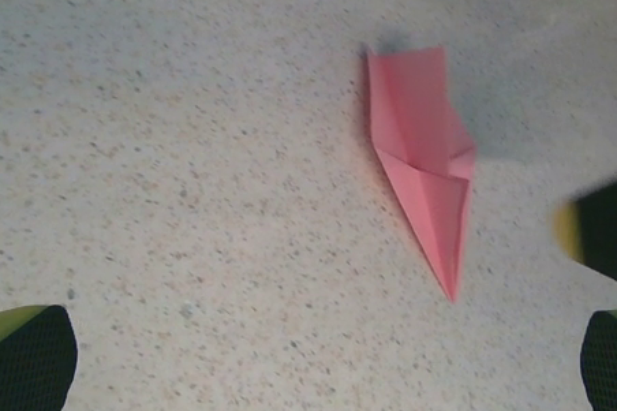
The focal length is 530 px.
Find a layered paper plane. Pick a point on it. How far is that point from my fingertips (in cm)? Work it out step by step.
Where the fingertips would meet: at (326, 335), depth ≈ 9.3 cm
Layered paper plane: at (423, 146), depth ≈ 42.4 cm
Forward = object depth − fingertip depth = 42.4 − 9.3 = 33.1 cm
Right of the fingertips ≈ 8.2 cm
Down from the fingertips ≈ -2.9 cm
Straight-line distance = √(forward² + right² + down²) = √(33.1² + 8.2² + (-2.9)²) = 34.2 cm
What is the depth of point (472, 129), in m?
0.489
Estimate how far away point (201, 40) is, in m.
0.379
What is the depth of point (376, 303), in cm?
37.6
